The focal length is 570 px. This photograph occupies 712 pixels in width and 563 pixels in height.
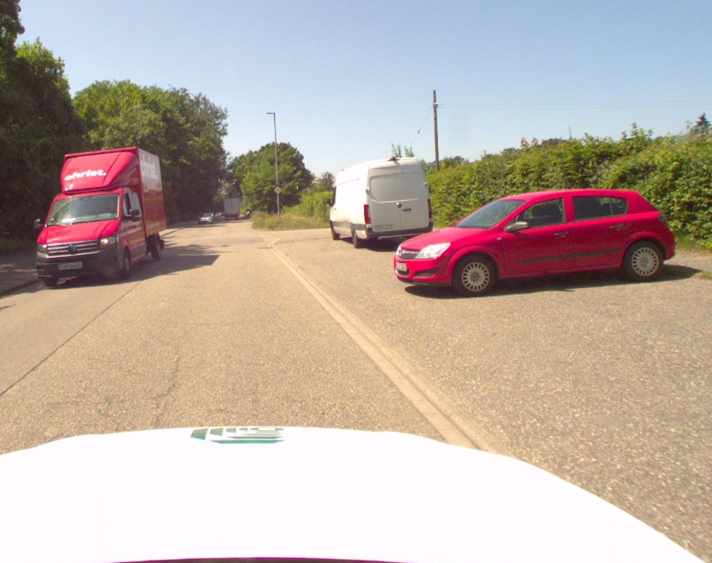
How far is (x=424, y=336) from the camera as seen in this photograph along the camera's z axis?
269 inches

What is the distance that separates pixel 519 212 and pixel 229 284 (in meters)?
5.41

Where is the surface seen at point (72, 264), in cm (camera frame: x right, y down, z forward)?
(-640, -30, 1195)

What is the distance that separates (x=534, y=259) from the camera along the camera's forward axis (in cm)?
939

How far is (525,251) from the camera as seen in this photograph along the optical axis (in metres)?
9.31

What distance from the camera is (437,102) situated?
35980 millimetres

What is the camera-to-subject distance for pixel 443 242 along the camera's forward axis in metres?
9.19

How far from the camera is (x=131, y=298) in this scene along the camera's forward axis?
9444 mm

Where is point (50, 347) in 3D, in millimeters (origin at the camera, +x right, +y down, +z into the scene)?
(-3510, 779, 6124)

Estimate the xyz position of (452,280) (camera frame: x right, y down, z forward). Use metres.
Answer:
(1.34, -0.06, 9.13)

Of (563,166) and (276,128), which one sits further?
(276,128)

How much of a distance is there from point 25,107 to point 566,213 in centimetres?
2349

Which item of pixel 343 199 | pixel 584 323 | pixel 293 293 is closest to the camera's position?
pixel 584 323

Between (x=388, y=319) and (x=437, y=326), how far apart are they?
2.43 ft

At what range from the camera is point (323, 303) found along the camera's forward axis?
9261mm

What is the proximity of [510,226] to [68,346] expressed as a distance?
654 cm

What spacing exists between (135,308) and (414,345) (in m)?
4.41

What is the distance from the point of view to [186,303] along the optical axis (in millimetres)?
9071

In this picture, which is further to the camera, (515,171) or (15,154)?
(15,154)

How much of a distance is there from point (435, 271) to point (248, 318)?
115 inches

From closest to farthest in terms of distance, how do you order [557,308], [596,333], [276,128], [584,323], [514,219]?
1. [596,333]
2. [584,323]
3. [557,308]
4. [514,219]
5. [276,128]

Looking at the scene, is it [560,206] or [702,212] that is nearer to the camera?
[560,206]

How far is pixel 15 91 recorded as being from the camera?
23896 mm
